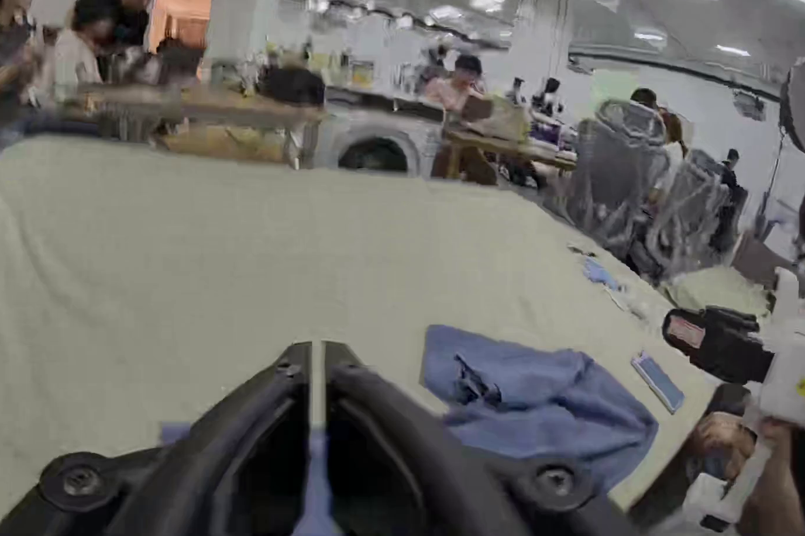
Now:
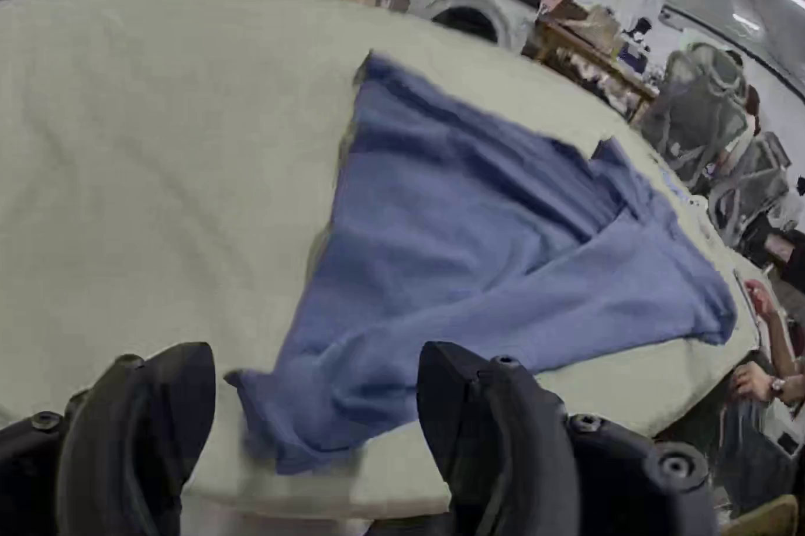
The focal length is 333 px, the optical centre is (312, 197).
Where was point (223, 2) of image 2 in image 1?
[120, 217]
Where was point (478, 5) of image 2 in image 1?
[382, 133]
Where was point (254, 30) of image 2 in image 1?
[140, 270]
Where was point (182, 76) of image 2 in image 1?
[75, 362]
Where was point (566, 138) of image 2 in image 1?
[460, 305]
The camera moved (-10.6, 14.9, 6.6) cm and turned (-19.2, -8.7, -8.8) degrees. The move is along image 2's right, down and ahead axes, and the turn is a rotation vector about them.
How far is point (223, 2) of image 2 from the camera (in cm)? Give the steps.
Same point in image 1: (120, 217)
Lens distortion: too large to triangulate
Estimated depth ≈ 53.5 cm
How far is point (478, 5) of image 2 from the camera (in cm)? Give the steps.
Same point in image 1: (382, 133)
Lens distortion: too large to triangulate
Estimated depth ≈ 115.8 cm
